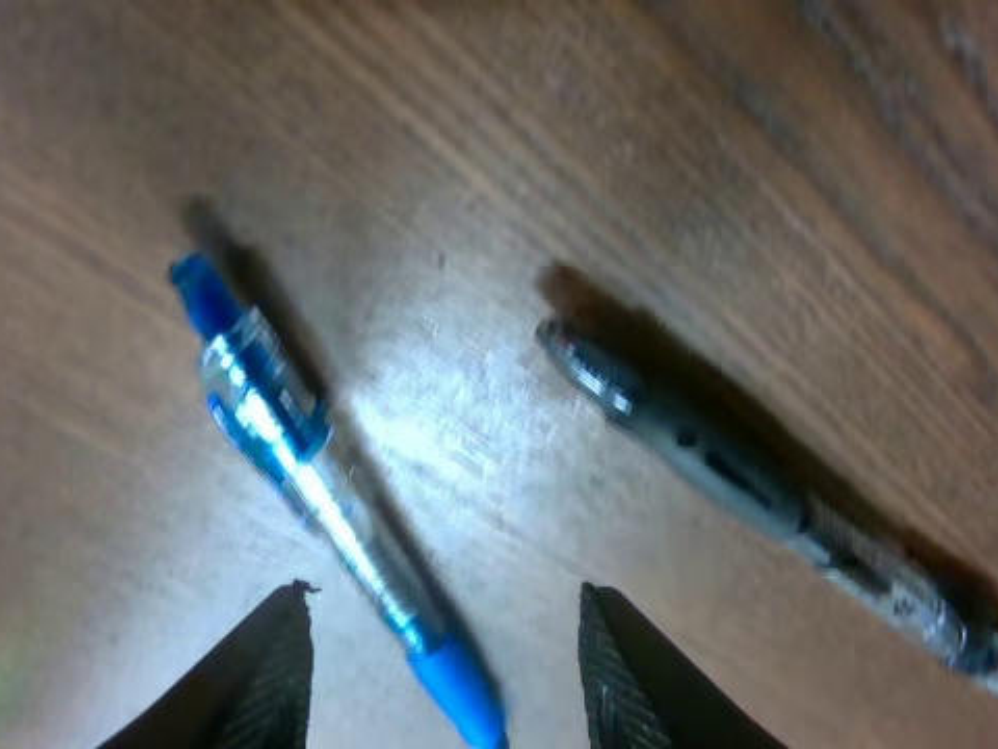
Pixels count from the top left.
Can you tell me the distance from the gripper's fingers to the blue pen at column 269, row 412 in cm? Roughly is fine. Around 4 cm.
